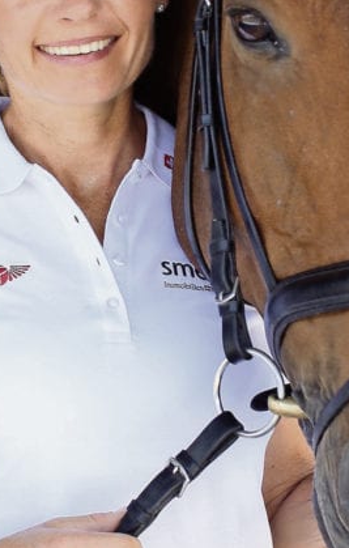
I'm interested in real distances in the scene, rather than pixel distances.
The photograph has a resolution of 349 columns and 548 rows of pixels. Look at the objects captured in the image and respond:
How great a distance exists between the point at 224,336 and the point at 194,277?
111 millimetres

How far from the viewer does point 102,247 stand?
135 cm

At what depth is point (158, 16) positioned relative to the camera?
1622mm

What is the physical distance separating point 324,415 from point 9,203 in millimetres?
446

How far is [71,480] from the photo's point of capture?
4.04 feet

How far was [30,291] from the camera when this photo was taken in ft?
4.21

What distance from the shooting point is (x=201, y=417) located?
51.1 inches

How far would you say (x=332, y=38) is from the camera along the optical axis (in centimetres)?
118

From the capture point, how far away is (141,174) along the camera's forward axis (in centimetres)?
145

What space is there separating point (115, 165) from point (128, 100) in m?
0.08

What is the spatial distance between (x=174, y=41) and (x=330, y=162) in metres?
0.50

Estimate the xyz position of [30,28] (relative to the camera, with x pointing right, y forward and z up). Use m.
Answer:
(-0.16, 1.35, 0.27)

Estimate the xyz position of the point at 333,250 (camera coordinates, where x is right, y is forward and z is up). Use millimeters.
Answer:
(150, 1151, 22)

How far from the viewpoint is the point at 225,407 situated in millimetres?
1318

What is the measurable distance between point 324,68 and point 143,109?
41 centimetres

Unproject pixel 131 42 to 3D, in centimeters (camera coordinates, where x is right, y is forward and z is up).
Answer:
(-5, 139, 26)

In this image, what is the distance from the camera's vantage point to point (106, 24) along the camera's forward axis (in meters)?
1.36
